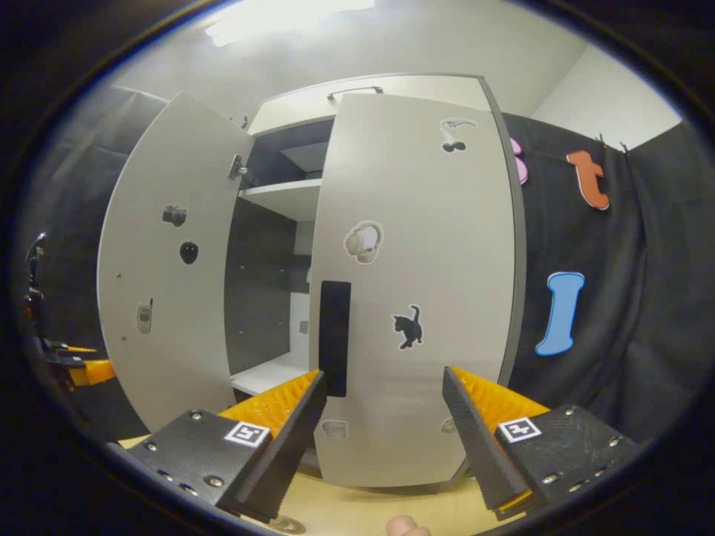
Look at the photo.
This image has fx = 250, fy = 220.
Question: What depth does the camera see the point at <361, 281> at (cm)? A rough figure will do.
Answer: 28 cm

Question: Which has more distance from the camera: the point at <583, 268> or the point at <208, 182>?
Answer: the point at <583, 268>

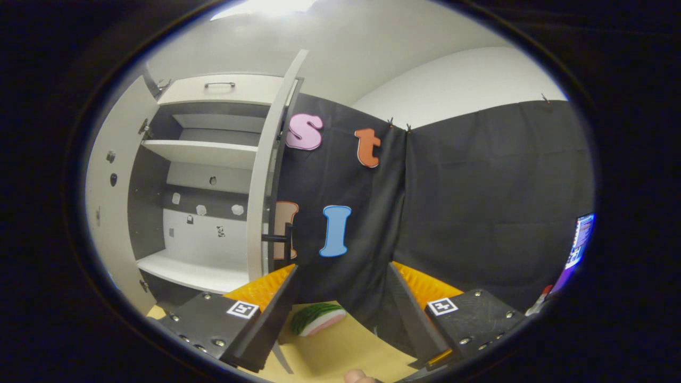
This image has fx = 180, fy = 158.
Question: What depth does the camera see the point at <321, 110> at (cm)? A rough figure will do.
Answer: 88 cm

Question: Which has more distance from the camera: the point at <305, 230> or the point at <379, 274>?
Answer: the point at <379, 274>

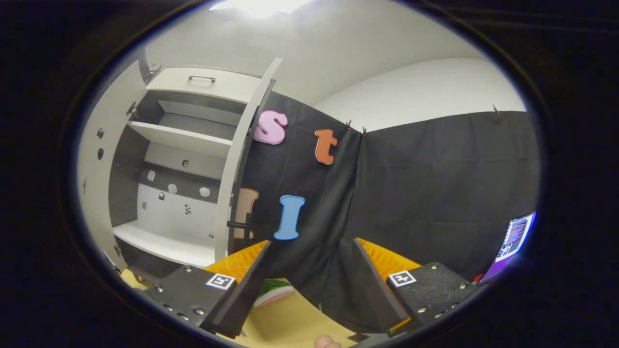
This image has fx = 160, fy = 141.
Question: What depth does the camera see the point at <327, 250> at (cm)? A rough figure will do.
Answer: 101 cm

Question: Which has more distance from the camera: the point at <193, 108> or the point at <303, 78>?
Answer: the point at <303, 78>

